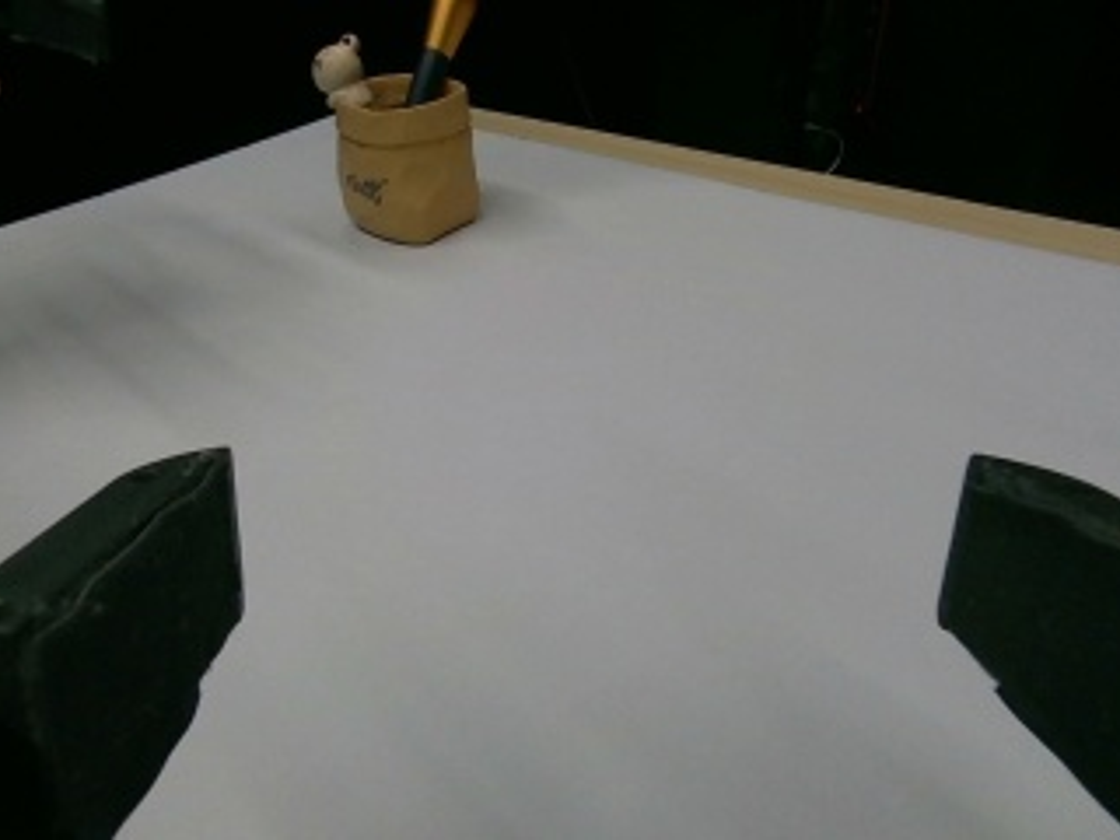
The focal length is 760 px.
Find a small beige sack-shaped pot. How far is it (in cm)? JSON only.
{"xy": [407, 176], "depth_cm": 41.7}
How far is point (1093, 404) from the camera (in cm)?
27.1
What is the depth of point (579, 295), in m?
0.375
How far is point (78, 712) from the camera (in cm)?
6.2
